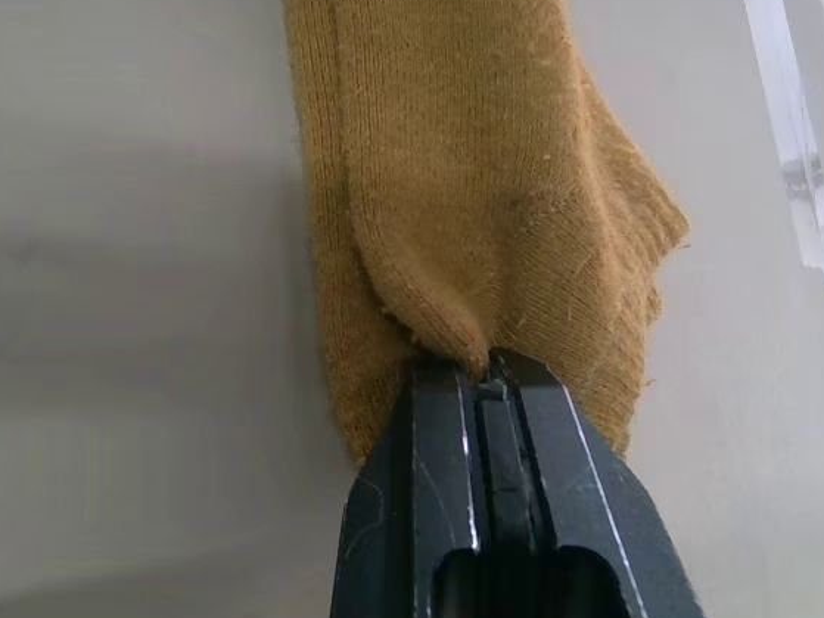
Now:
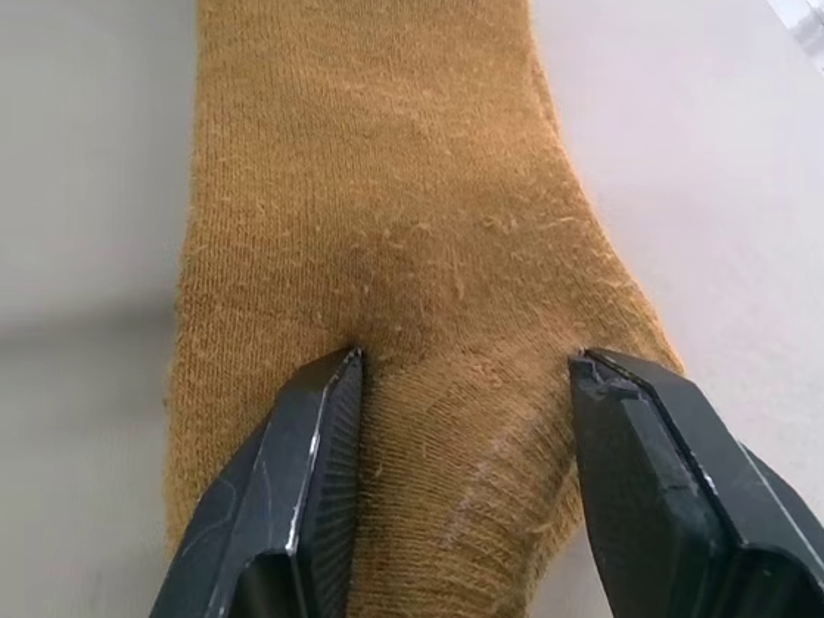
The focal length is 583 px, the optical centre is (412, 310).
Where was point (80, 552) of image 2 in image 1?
[52, 221]
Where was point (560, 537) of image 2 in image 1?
hidden
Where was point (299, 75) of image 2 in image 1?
out of view
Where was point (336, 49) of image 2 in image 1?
out of view
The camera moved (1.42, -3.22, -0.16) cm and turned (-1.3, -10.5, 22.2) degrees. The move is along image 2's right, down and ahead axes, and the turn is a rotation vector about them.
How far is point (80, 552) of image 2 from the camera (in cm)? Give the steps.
Match in image 1: (52, 221)
Lens distortion: small
Corrected for the turn = (52, 221) rotated by (1.3, 10.5, -22.2) degrees = (175, 327)
Disparity in y = 327 - 552 = -225 px
Pixels from centre = 327 - 310 = 17 px
Depth = (focal length × move down - pixels from centre × move ahead) / disparity = (583 × (-3.22) - 17 × (-0.16)) / (-225) = (-1877.26 - (-2.72)) / (-225) = -1874.54 / (-225) = 8.3 cm
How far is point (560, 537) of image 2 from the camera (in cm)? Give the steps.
Match in image 1: hidden, so can't triangulate
Estimated depth ≈ 9.2 cm
